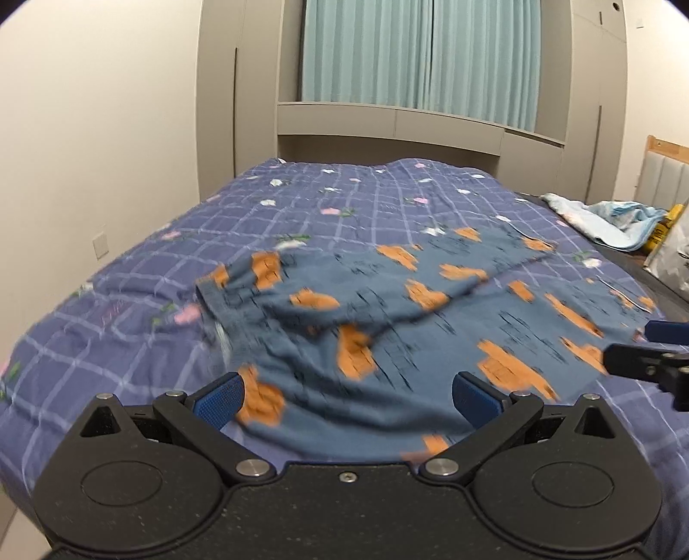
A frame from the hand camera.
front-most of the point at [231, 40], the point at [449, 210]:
The point at [449, 210].
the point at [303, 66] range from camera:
1.8 m.
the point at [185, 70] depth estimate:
1.4 m.
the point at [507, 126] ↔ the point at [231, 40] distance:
1.8 m.
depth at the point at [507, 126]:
1.6 m.
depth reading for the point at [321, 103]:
1.6 m.
